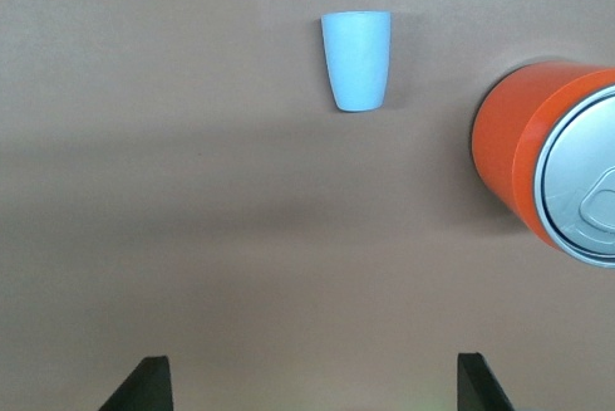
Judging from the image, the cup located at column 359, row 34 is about 10.9 cm long.
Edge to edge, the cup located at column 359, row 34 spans 6.9 cm.
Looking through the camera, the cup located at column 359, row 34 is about 50.9 cm away.
